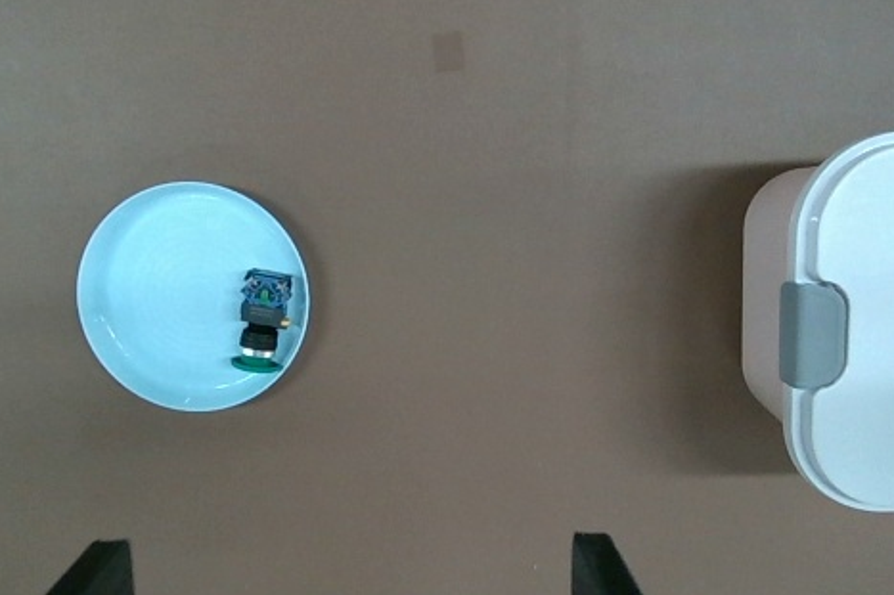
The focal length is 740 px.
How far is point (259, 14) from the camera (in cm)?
57.1
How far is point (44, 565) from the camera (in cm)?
63.7
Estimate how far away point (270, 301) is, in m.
0.571
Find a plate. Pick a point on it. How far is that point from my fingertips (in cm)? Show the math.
Where the fingertips would meet: pixel (358, 548), depth ≈ 16.4 cm
Plate: pixel (165, 261), depth ≈ 59.5 cm
Forward = object depth - fingertip depth = 59.5 - 16.4 = 43.1 cm
Right of the fingertips ≈ -18.2 cm
Down from the fingertips ≈ -6.8 cm
Straight-line distance = √(forward² + right² + down²) = √(43.1² + (-18.2)² + (-6.8)²) = 47.3 cm
